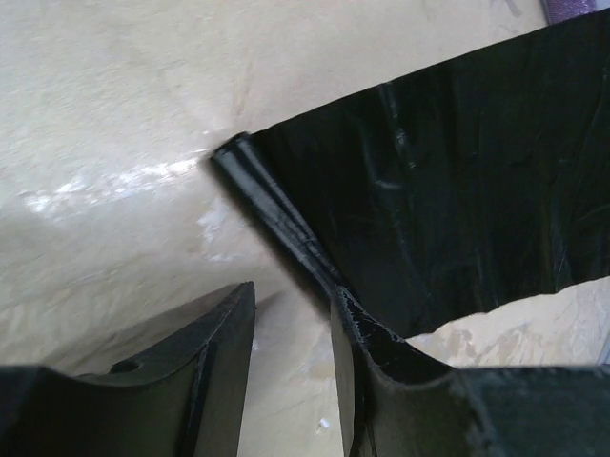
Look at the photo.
What's the depth of pixel (294, 152) in this frame?
A) 10.0 centimeters
B) 28.7 centimeters
C) 14.2 centimeters
D) 20.2 centimeters
=> C
What's the depth of pixel (585, 137) in this frame?
A) 4.1 centimeters
B) 19.4 centimeters
C) 11.6 centimeters
D) 6.9 centimeters
=> C
What's the depth of pixel (186, 366) in this frame?
A) 7.1 centimeters
B) 3.8 centimeters
C) 2.0 centimeters
D) 1.1 centimeters
=> A
What's the depth of pixel (262, 209) in this frame?
A) 7.8 centimeters
B) 15.1 centimeters
=> B
What's the depth of pixel (391, 190) in this frame?
A) 35.9 centimeters
B) 8.8 centimeters
C) 14.0 centimeters
D) 22.4 centimeters
=> C
What's the depth of pixel (559, 280) in this frame?
A) 8.9 centimeters
B) 15.3 centimeters
=> B
